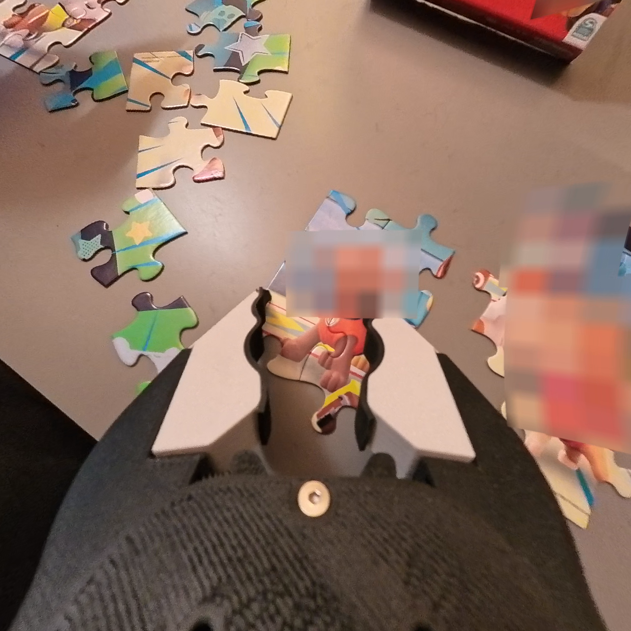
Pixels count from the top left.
<question>How much larger is the depth of the point at (x=64, y=65) than that of the point at (x=260, y=220)? Tell me briefly.</question>
<answer>Depth difference is 3.6 cm.</answer>
<question>From the camera's point of view, is the point at (x=193, y=88) or the point at (x=115, y=264) farther away? Tell me briefly.</question>
<answer>I'd go with the point at (x=193, y=88).</answer>
<question>How much more depth does the point at (x=26, y=197) have than the point at (x=428, y=338)? Tell me briefly.</question>
<answer>Depth difference is 2.5 cm.</answer>
<question>please estimate depth for the point at (x=377, y=142)
Tell me briefly.</question>
<answer>About 18.8 cm from the camera.</answer>
